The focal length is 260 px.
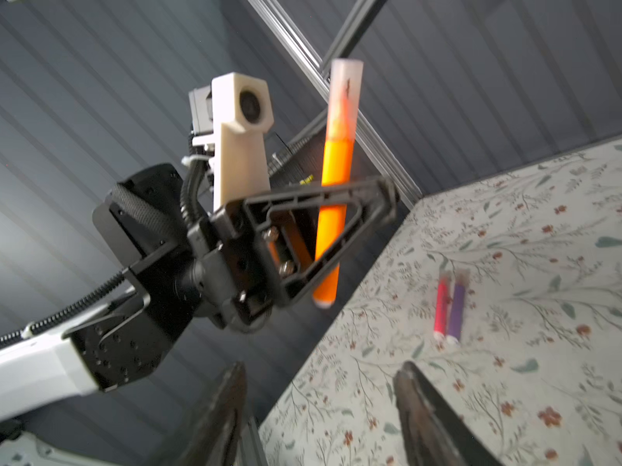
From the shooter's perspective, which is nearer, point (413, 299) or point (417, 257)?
point (413, 299)

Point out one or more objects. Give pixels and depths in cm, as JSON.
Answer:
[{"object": "purple pen", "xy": [457, 309], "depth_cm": 38.6}, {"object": "pale pink translucent pen cap", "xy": [343, 101], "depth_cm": 12.9}]

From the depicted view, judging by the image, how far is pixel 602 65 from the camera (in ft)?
1.261

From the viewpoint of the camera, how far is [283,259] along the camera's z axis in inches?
6.11

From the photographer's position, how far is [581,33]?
37.7cm

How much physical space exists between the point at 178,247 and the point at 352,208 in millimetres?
147

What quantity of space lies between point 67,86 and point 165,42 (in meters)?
0.224

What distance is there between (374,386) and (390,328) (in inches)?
4.06

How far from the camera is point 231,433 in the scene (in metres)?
0.082

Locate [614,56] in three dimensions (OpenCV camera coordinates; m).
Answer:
(0.459, -0.250, 0.370)

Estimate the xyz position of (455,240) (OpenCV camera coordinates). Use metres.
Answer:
(0.296, 0.015, 0.522)

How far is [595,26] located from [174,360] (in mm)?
922

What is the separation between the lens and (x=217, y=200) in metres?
0.172

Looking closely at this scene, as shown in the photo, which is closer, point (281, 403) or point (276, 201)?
point (276, 201)

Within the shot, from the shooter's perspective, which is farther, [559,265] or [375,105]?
[375,105]

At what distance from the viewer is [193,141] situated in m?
0.180

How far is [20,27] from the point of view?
1.770 ft

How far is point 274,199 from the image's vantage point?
0.482 feet
